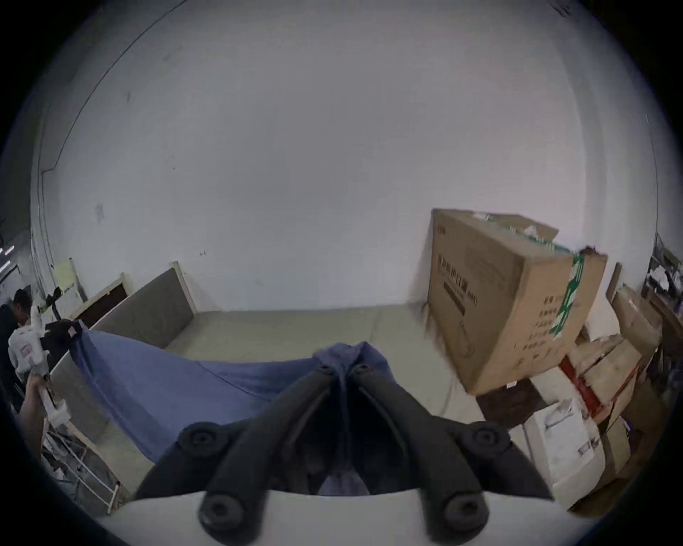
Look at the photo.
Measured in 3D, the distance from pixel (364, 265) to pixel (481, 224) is 58.7 centimetres.
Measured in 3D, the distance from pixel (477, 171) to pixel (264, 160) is 103.3 centimetres.
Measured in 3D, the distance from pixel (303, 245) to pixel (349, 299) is 38.7 centimetres.
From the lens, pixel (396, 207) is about 88.2 centimetres away.
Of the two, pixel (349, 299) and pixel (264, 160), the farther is pixel (349, 299).
